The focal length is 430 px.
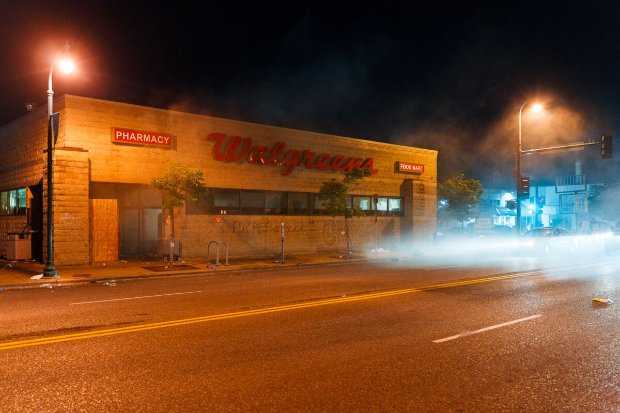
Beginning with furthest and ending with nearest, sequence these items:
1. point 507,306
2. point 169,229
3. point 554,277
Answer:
point 169,229 > point 554,277 > point 507,306

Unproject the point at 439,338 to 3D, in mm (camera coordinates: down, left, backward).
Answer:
(2001, -1962, -6492)

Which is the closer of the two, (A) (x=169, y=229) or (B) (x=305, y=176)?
(A) (x=169, y=229)

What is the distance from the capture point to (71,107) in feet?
56.0

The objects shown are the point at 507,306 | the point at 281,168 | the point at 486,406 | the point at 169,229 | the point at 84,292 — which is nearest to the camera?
the point at 486,406

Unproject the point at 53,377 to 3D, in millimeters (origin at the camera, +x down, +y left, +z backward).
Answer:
(1920, 2885, -4836)

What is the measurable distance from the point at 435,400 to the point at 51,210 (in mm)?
13984

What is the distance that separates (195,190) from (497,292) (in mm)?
11738

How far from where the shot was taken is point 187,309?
871 centimetres

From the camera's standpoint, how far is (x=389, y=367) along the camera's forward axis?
17.2 ft

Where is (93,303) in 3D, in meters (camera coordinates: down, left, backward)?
(2.13, 4.75, -9.45)

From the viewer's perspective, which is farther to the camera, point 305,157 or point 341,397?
point 305,157

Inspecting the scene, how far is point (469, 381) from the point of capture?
4.81m

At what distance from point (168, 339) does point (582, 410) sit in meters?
5.24

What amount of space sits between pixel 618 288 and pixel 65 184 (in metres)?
18.6

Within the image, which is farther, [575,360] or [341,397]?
[575,360]

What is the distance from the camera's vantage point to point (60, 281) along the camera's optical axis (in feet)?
42.7

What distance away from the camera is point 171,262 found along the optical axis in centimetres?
1672

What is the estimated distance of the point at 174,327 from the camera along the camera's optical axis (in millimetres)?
7133

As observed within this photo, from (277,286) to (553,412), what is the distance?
862cm

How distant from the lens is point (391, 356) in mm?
5648

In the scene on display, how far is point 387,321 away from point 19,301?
27.0 feet

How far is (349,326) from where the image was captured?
7.23 meters
